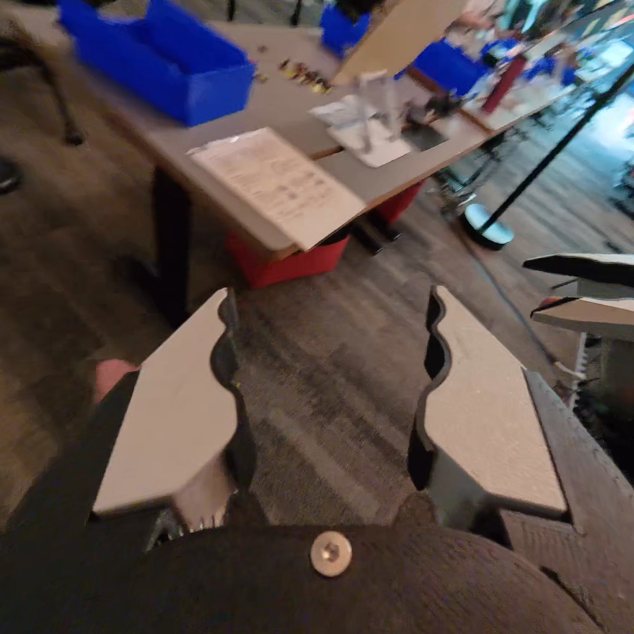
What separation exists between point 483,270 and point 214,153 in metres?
1.875

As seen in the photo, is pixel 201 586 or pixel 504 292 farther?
pixel 504 292

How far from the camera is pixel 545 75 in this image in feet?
8.387

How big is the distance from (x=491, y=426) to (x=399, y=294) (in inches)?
65.53

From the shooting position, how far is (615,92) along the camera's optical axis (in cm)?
160.5

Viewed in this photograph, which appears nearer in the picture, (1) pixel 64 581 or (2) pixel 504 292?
(1) pixel 64 581

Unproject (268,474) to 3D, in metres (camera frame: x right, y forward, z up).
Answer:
(-0.145, 1.029, -0.475)

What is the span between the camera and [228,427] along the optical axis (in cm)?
7.5

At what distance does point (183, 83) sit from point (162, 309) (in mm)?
780

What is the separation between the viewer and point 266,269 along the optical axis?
131.4 cm

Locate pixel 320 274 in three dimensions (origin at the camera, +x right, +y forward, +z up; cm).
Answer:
(1.8, 158.4, 19.4)

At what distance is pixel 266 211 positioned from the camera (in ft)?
2.053

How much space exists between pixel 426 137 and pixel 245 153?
2.232ft

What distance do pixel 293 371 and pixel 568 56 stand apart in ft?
10.506

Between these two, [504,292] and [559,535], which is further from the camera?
[504,292]

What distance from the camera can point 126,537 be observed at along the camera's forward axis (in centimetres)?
5.7

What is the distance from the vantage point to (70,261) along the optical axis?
4.037 ft

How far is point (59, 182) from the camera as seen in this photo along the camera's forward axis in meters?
1.414

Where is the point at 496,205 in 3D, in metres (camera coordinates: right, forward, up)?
(1.478, 2.720, 0.911)

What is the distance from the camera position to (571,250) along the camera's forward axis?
2.704 meters

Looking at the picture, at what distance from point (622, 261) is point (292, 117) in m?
0.831
